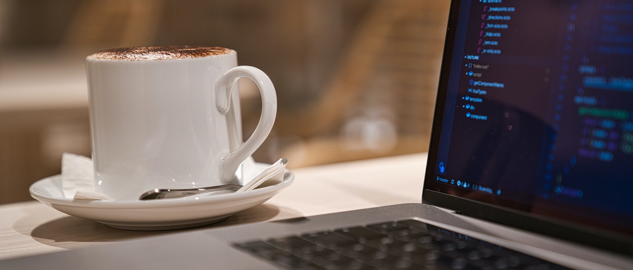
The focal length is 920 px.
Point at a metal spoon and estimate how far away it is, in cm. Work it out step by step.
Pixel: (197, 190)
Edges: (138, 199), (286, 162)
Size in pixels = √((286 - 138)² + (199 - 162)²) = 153 px
True size ≈ 8.9 cm
Depth = focal length · true size / size in pixels = 920 · 8.9 / 153 = 53.5 cm
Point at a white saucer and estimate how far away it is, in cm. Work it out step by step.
Pixel: (156, 208)
Edges: (36, 199), (290, 182)
Size in pixels = √((290 - 36)² + (199 - 182)²) = 255 px
True size ≈ 14.5 cm
Depth = focal length · true size / size in pixels = 920 · 14.5 / 255 = 52.3 cm
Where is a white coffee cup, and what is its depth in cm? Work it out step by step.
Pixel: (169, 118)
Edges: (92, 127), (276, 103)
Size in pixels = √((276 - 92)² + (127 - 103)²) = 186 px
True size ≈ 11.1 cm
Depth = focal length · true size / size in pixels = 920 · 11.1 / 186 = 54.9 cm
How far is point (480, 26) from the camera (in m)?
0.51
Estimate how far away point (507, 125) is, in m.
0.49
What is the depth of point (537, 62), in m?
0.48
